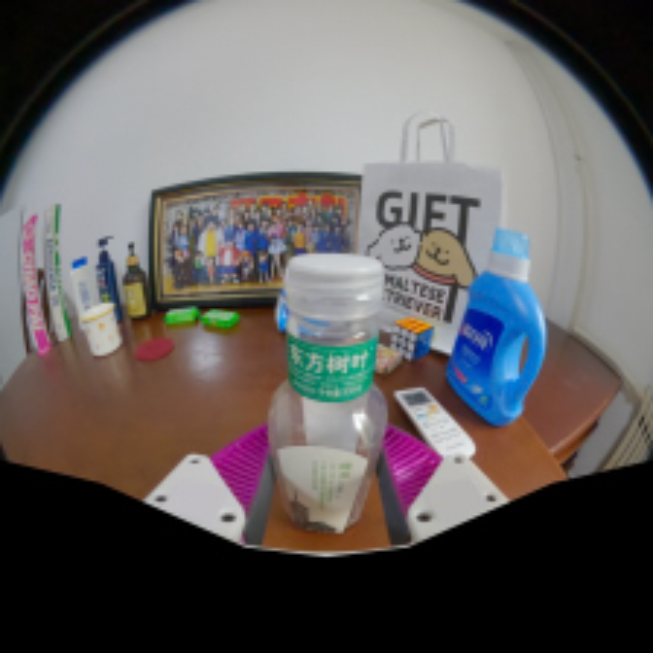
(1) Let me check the distance from the surface at [176, 491] to the surface at [412, 155]. Answer in mm. Leave out the unit.
Solution: 855
(2) how much further is the surface at [412, 155] than the surface at [176, 491] from the cam
Answer in mm. Leave out the unit.
Solution: 552
(3) what is distance of the surface at [412, 406] to the camera
Answer in mm. Leave out the unit.
Solution: 288
(4) Would you say the surface at [470, 164] is behind the surface at [208, 257], depth-wise, from the camera's view?
Solution: no
(5) depth of the surface at [167, 237]
Answer in mm. Leave out the unit.
Solution: 556
(6) At what distance from the camera does the surface at [179, 371] appear? Answer in mm. Leave out the unit.
Solution: 360
(7) How far from the surface at [167, 237] is the surface at [412, 406]? Answer in mm. Leave out the unit.
Solution: 686
